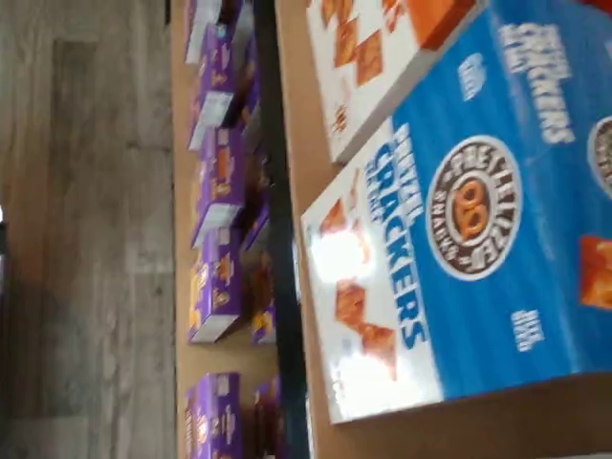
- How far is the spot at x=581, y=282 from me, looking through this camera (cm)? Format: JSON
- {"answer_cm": 18.9}
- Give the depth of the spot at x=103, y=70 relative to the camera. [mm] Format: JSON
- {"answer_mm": 1214}
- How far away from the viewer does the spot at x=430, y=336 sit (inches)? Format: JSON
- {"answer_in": 10.1}
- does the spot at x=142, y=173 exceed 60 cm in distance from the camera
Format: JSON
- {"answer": true}
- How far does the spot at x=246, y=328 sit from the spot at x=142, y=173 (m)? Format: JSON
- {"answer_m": 0.386}
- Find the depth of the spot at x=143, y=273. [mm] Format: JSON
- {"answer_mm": 1087}
